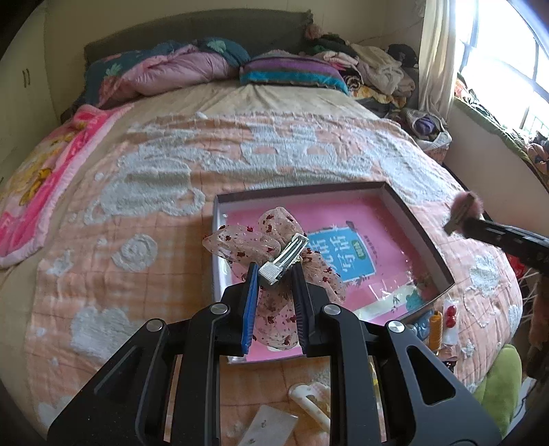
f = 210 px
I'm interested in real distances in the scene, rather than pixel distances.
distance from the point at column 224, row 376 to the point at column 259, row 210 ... 9 inches
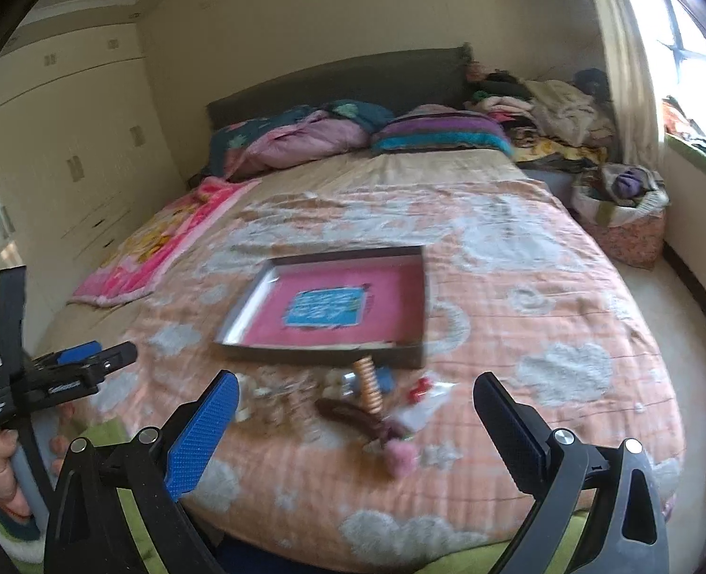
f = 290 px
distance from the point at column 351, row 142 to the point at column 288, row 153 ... 13 inches
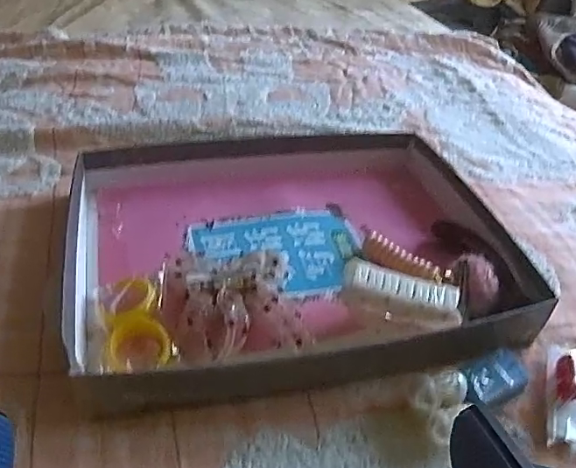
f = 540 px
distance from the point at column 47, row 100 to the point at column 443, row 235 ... 17 inches
